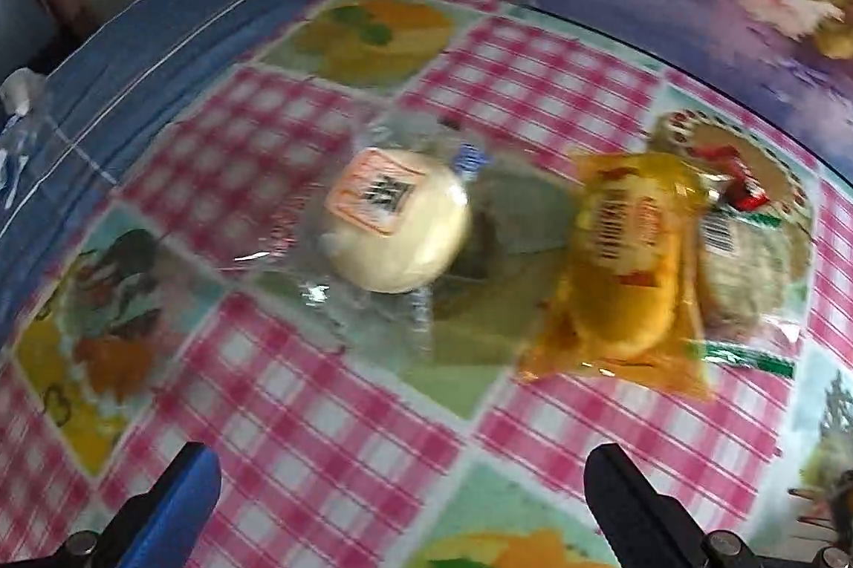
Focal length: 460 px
1. To make the pale round bun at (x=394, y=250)'s bounding box enclose the yellow packet at (x=622, y=314) as well, do you extend it on the right or left side?
Right
2. Scanning the photo from left to right, which object comes up first: the pale round bun or the yellow packet at (x=622, y=314)?
The pale round bun
